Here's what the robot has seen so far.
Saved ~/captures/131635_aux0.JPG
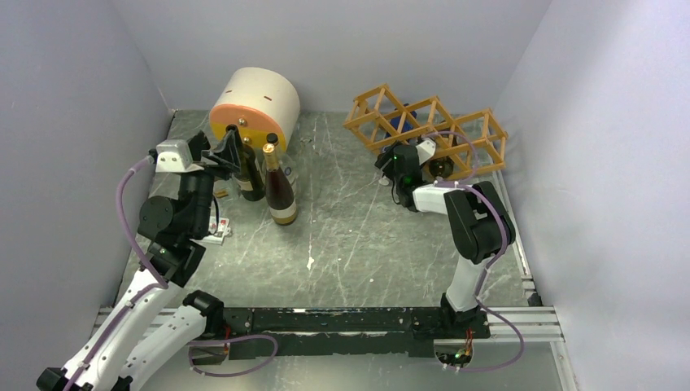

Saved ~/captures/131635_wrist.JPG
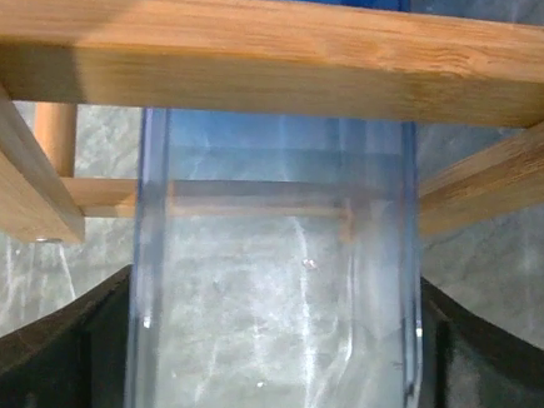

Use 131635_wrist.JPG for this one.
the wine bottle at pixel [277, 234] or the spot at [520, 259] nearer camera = The wine bottle at pixel [277, 234].
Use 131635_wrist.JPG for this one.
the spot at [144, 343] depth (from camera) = 9.8 centimetres.
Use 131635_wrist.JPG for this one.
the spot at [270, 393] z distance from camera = 9.8 centimetres.
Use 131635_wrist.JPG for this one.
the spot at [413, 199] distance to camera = 10.3 centimetres.
